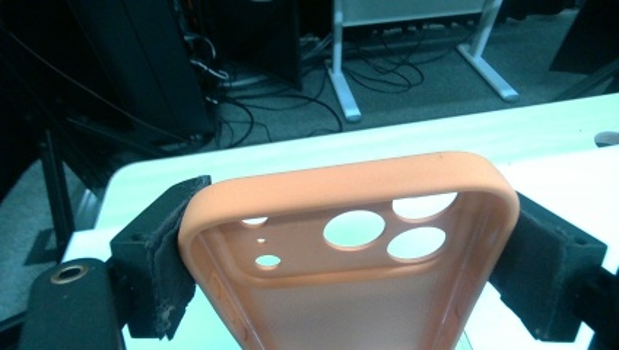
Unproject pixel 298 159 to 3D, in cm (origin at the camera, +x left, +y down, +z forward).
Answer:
(1.2, -1.7, 35.0)

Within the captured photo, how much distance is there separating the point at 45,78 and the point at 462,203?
124.3 cm

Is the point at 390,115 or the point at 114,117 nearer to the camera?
the point at 114,117

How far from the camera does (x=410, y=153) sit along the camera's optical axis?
13.73 inches

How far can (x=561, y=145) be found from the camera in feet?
1.131

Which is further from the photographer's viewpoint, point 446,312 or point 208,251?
point 446,312

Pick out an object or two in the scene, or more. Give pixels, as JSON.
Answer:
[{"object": "phone case", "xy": [351, 247]}]

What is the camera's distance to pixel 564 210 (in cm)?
26.6

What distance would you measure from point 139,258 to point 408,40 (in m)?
1.989

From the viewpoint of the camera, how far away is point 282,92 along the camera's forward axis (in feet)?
5.055

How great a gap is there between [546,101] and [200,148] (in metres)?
1.527

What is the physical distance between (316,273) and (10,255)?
1345mm

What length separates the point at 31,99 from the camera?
2.870 feet

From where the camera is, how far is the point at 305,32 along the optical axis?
1748 millimetres

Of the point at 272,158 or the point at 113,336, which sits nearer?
the point at 113,336

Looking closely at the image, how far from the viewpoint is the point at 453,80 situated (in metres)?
1.527

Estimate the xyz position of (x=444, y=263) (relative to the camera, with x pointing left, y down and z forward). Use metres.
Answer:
(-0.036, 0.024, 0.085)

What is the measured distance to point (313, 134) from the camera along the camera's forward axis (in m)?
1.352
